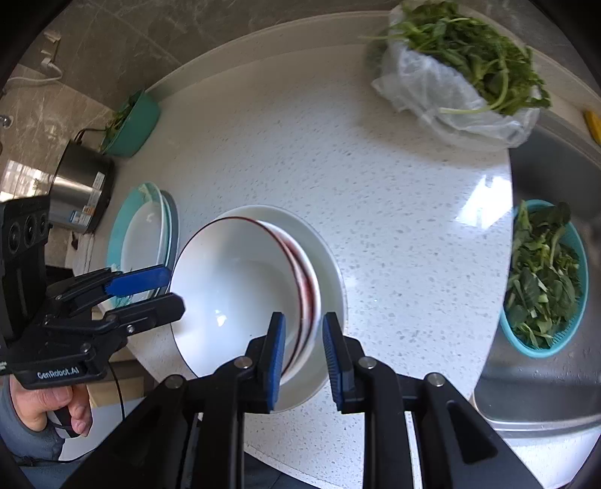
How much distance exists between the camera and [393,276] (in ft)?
0.569

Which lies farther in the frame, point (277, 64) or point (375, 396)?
point (277, 64)

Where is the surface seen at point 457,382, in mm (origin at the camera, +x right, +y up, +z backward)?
(129, -99, -136)

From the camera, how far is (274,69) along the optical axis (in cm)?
27.1

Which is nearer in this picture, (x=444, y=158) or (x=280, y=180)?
(x=444, y=158)

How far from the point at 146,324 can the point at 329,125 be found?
0.820ft

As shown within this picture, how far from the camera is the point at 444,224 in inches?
6.37

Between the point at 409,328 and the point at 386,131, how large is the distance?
18.5cm

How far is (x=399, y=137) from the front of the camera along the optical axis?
18.6 cm

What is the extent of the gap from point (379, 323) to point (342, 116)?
212mm

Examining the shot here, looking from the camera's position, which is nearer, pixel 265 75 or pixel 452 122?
pixel 452 122

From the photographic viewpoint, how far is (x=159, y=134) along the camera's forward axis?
38.0cm

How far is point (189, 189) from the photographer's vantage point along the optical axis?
0.289m

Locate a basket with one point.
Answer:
[583, 280]

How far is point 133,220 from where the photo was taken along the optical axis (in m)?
0.308

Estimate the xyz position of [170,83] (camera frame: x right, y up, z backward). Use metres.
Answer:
(-0.311, 0.424, -0.362)

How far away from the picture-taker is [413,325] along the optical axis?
0.528ft

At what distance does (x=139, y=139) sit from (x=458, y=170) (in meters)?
0.596
